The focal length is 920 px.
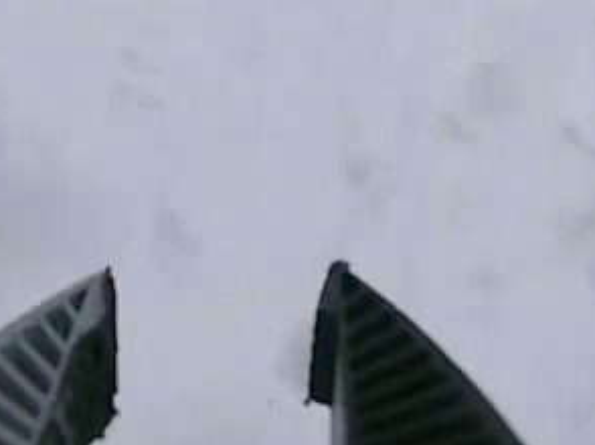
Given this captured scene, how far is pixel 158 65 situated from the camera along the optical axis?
19.9 centimetres

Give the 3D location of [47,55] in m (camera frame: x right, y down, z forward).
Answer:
(-0.054, -0.036, 0.194)

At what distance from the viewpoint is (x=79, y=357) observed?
0.111 meters

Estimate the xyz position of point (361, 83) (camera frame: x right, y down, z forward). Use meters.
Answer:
(0.014, -0.030, 0.205)

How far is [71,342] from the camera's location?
0.110 m

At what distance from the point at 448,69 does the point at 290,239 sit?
0.168ft

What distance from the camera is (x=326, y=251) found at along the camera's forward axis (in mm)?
215

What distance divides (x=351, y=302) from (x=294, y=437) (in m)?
0.107

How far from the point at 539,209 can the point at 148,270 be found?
0.089 meters

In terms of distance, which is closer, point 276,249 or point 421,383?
point 421,383

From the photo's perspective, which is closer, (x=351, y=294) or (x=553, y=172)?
(x=351, y=294)

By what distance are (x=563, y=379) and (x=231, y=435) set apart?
0.256ft

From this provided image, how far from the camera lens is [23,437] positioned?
97mm

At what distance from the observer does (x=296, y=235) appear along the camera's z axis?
0.700ft

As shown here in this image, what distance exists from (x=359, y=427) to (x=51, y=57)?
12.2 cm

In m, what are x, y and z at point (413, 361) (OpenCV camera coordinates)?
(0.014, 0.016, 0.116)

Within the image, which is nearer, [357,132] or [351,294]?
[351,294]

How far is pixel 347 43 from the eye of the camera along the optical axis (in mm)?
201

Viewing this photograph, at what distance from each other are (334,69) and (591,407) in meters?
0.101

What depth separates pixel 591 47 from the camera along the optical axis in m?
0.208

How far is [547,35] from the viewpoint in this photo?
0.206 m
